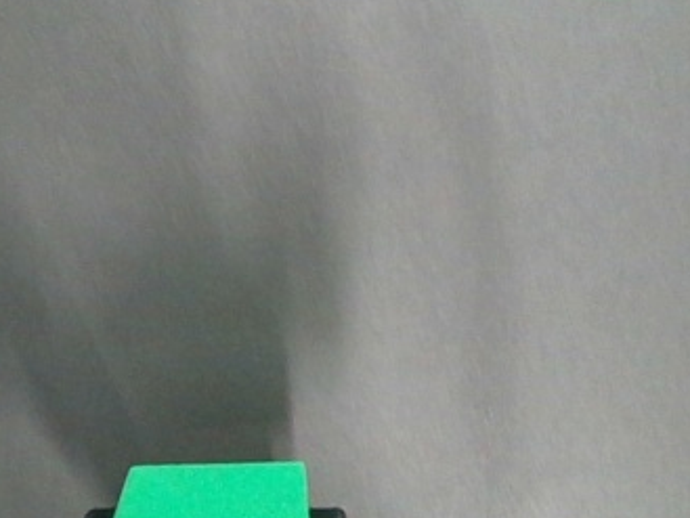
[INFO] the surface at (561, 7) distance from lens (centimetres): 17.1
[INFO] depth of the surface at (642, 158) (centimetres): 17.9
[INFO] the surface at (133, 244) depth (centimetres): 17.1
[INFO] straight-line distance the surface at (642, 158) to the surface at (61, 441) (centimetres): 14.1
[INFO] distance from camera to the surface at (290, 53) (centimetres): 16.6
